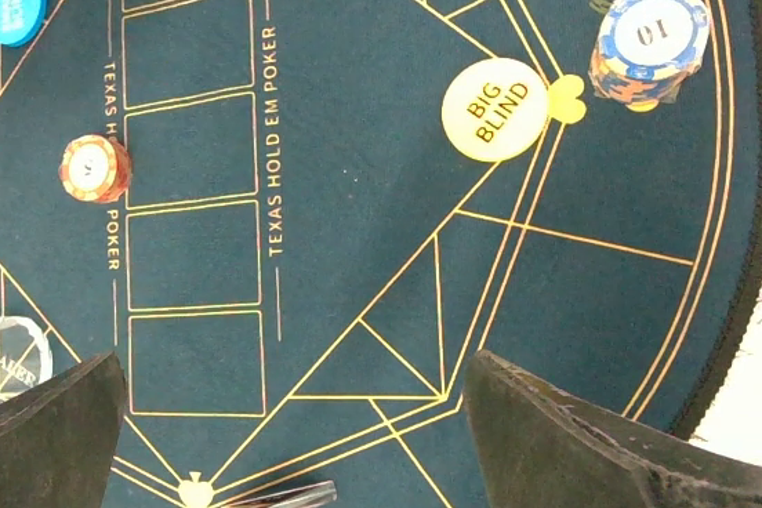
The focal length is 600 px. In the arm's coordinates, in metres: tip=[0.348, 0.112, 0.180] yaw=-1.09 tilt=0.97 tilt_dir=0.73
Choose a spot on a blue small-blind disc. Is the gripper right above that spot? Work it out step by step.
Blue small-blind disc: at (15, 0)
Where the gripper would land: (410, 342)
Gap right in the image ≈ -0.257 m
Gap up in the image ≈ 0.228 m
Image right, in the arm's axes = (cos(yaw), sin(yaw)) = (cos(-1.09), sin(-1.09)) = (0.462, -0.887)
Image up, in the arm's axes = (-sin(yaw), cos(yaw)) = (0.887, 0.462)
Move = gap right × image right + gap up × image up = -0.257 × (0.462, -0.887) + 0.228 × (0.887, 0.462) = (0.084, 0.333) m
Target = tip + move = (0.348, 0.112) + (0.084, 0.333) = (0.432, 0.445) m
Distance to move = √(0.084² + 0.333²) = 0.343 m
Lined up (within 0.02 m)? 0.343 ≥ 0.02, so no
